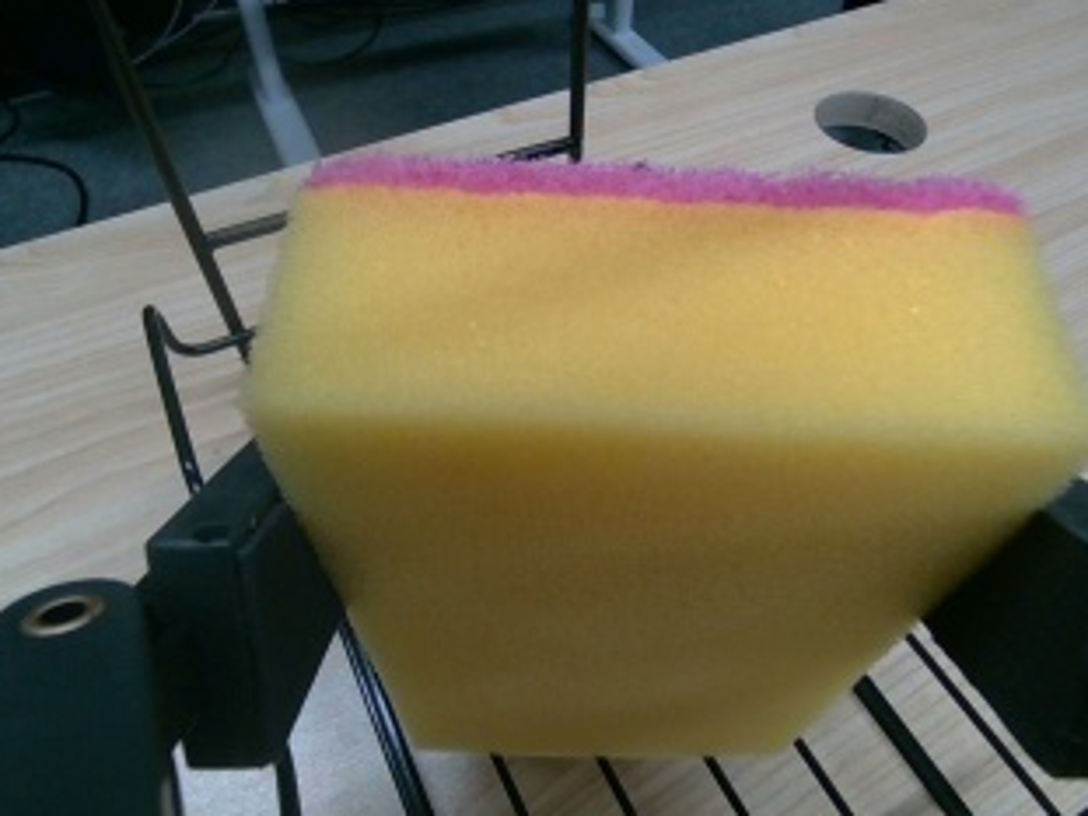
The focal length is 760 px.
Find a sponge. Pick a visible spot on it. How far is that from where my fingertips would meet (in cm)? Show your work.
Where the fingertips would meet: pixel (614, 457), depth ≈ 11.4 cm
Sponge: pixel (669, 411), depth ≈ 5.0 cm
Forward = object depth - fingertip depth = 5.0 - 11.4 = -6.4 cm
Right of the fingertips ≈ -0.2 cm
Down from the fingertips ≈ -0.7 cm
Total distance = sqrt(forward^2 + right^2 + down^2) = sqrt((-6.4)^2 + (-0.2)^2 + (-0.7)^2) = 6.4 cm
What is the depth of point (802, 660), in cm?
8.8
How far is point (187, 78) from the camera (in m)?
1.544
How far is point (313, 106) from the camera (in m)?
1.509
